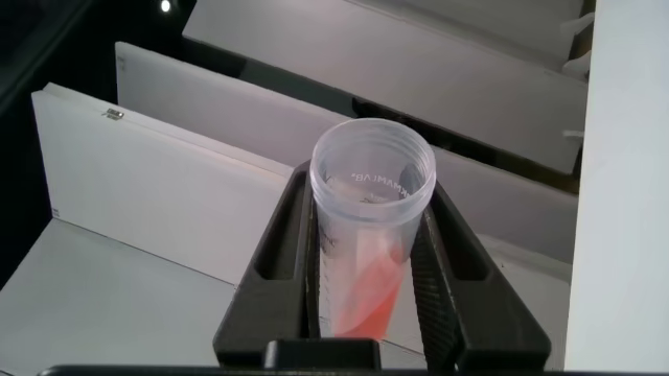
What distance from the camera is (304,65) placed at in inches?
57.12

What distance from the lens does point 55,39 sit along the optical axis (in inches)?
90.83

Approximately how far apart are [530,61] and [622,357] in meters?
1.606

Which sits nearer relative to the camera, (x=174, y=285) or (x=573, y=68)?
(x=174, y=285)

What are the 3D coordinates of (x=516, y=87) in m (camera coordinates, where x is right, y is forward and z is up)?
(0.811, 1.441, 0.428)

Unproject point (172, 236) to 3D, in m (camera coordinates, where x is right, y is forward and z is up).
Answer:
(-0.478, 1.038, -0.154)

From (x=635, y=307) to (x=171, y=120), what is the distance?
121.0 centimetres

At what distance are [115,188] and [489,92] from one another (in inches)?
57.08

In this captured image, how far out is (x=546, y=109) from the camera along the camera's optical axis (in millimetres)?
1431

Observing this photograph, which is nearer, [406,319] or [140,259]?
[406,319]

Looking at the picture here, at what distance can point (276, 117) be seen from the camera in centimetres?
105.2

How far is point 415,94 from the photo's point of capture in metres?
1.426

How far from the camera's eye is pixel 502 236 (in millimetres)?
1047

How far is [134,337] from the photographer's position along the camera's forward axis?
39.63 inches

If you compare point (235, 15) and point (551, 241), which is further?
point (235, 15)

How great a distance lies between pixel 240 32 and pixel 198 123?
0.572 meters

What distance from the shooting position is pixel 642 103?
327mm
